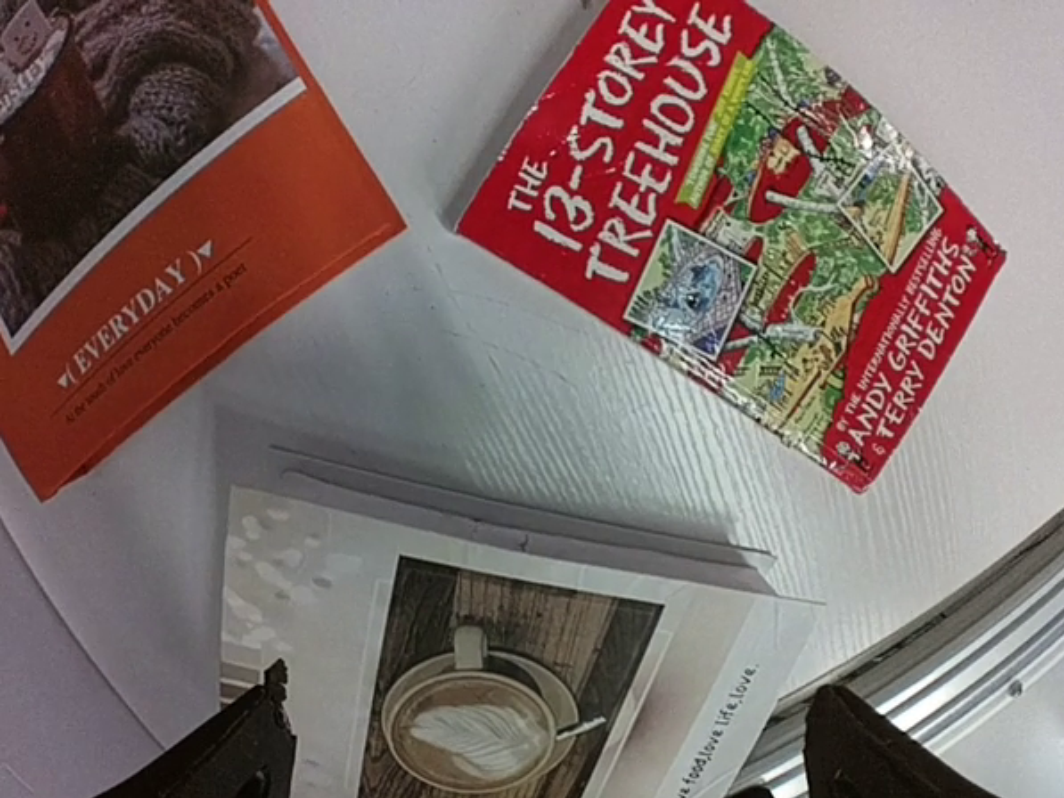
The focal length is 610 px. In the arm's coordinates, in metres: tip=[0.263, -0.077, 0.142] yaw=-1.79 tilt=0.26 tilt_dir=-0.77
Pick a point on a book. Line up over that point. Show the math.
Book: pixel (699, 182)
Where the gripper would land: (501, 474)
Gap right in the image: about 0.069 m
Gap up in the image: about 0.110 m
Image right, in the arm's axes = (cos(yaw), sin(yaw)) = (cos(-1.79), sin(-1.79)) = (-0.217, -0.976)
Image up, in the arm's axes = (-sin(yaw), cos(yaw)) = (0.976, -0.217)
Move = gap right * image right + gap up * image up = 0.069 * (-0.217, -0.976) + 0.110 * (0.976, -0.217) = (0.092, -0.091) m
New position = tip + move = (0.263, -0.077) + (0.092, -0.091) = (0.355, -0.168) m
Distance to move = sqrt(0.092^2 + (-0.091)^2) = 0.129 m
Lined up before moving (within 0.02 m)? 0.129 >= 0.02, so no
